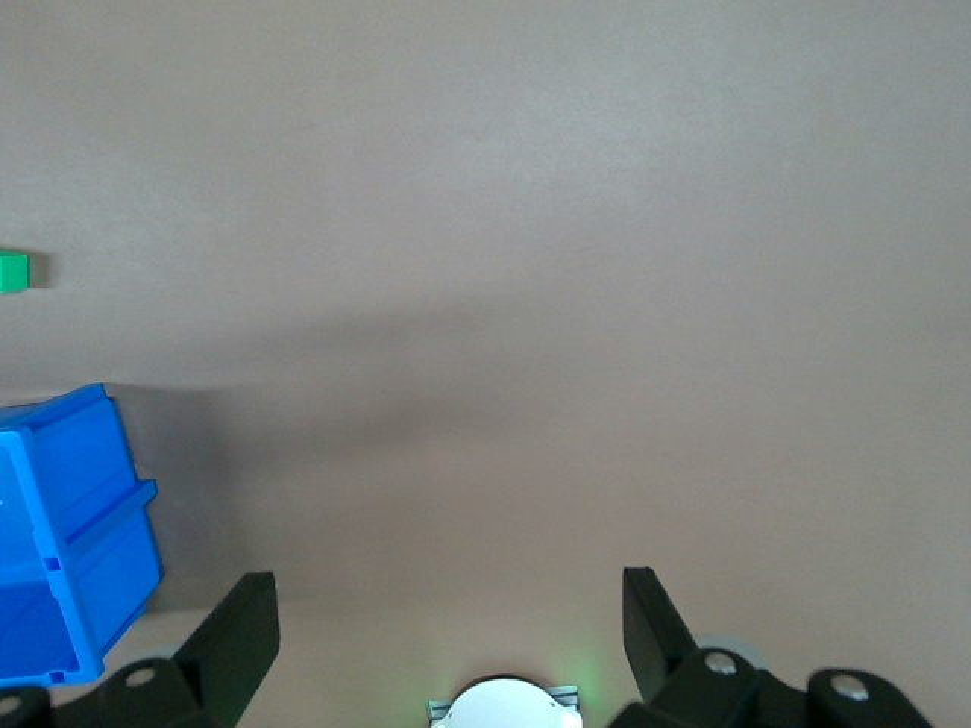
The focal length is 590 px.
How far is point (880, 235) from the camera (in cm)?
56.5
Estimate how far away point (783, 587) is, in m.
0.67
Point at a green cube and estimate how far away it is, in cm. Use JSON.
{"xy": [15, 264], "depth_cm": 56.7}
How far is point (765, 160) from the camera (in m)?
0.55
